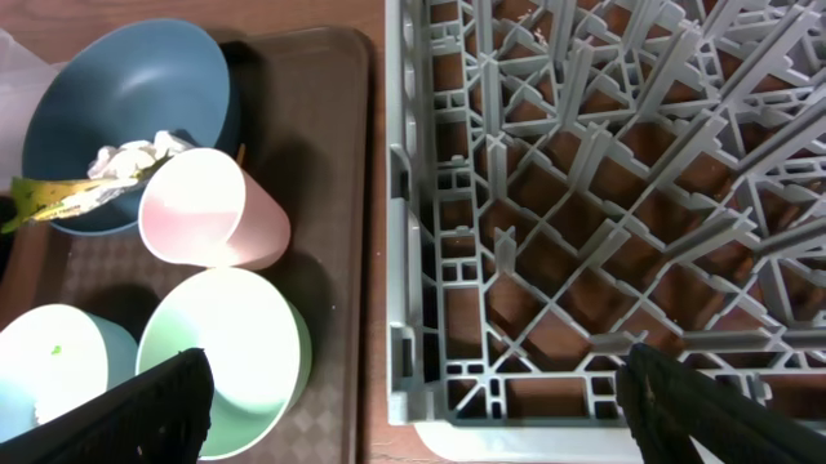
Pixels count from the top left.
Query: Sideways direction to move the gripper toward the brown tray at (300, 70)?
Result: left
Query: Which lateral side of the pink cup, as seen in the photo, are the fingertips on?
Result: right
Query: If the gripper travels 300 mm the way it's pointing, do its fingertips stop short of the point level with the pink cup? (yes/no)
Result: no
